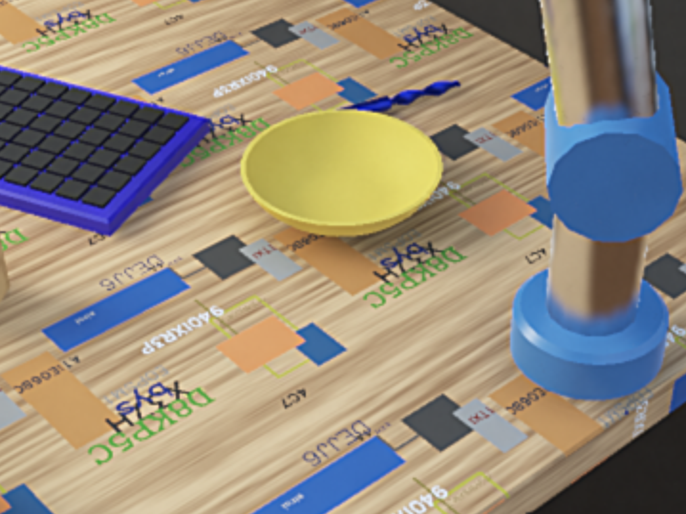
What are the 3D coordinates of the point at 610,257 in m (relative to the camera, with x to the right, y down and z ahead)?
(0.141, 0.000, 0.774)

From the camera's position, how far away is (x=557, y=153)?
0.73m

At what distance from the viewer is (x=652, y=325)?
81.5cm

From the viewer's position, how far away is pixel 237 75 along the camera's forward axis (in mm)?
1092

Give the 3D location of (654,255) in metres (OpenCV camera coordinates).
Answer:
(0.196, -0.001, 0.921)

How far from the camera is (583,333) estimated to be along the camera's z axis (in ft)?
2.65

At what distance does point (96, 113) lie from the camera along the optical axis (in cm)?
102.2

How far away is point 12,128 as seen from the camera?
3.308ft

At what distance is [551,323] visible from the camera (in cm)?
81.7

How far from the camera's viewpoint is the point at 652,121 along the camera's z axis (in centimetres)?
72.8
